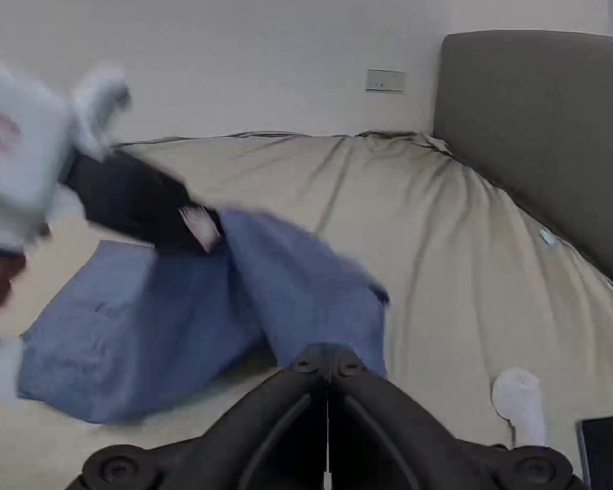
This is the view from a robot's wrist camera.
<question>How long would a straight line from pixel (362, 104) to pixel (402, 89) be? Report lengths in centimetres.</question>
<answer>20.0 centimetres.</answer>
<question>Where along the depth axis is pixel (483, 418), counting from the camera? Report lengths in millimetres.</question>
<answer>273 millimetres.</answer>
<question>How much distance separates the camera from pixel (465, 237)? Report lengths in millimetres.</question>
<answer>580 millimetres.</answer>
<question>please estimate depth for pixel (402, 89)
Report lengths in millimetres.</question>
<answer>1178 millimetres.</answer>
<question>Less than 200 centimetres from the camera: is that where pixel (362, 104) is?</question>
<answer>Yep.</answer>
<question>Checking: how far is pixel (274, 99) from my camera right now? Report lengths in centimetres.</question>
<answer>119.5 centimetres.</answer>
